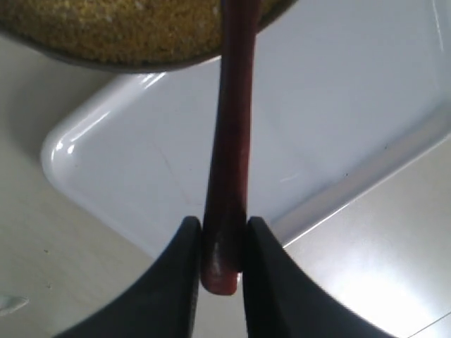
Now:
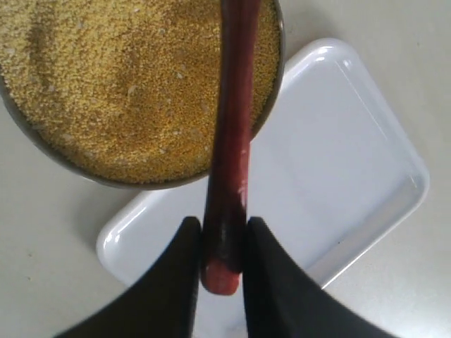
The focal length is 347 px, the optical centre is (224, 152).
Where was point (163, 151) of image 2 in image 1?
[142, 7]
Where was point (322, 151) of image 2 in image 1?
[356, 55]
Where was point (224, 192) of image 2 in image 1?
moved
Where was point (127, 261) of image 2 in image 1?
[84, 180]
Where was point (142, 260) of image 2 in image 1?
[106, 179]
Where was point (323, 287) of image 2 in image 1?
[321, 223]
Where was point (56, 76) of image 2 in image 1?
out of view
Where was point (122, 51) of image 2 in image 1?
out of view
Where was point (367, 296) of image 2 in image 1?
[364, 234]
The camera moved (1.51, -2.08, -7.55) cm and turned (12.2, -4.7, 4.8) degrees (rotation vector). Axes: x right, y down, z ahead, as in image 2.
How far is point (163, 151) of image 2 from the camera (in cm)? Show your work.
In image 1: (142, 7)
Lens distortion: small
With the camera's turn undone = (142, 7) rotated by (-12.2, 4.7, -4.8) degrees = (168, 95)
Shift in y = 95 - 151 = -56 px
Pixels from centre = 95 - 152 = -57 px
Depth = (focal length · move down - pixels from centre · move ahead) / shift = (347 · (-2.08) - (-57) · (-7.55)) / (-56) = (-721.76 - 430.35) / (-56) = -1152.11 / (-56) = 20.6 cm
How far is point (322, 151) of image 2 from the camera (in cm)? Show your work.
In image 1: (356, 55)
Lens distortion: small
With the camera's turn undone = (356, 55) rotated by (-12.2, 4.7, -4.8) degrees = (378, 118)
Shift in x = 378 - 322 = 56 px
Pixels from centre = 378 - 224 = 154 px
Depth = (focal length · move right - pixels from centre · move ahead) / shift = (347 · 1.51 - 154 · (-7.55)) / 56 = (523.97 - (-1162.7)) / 56 = 1686.67 / 56 = 30.1 cm
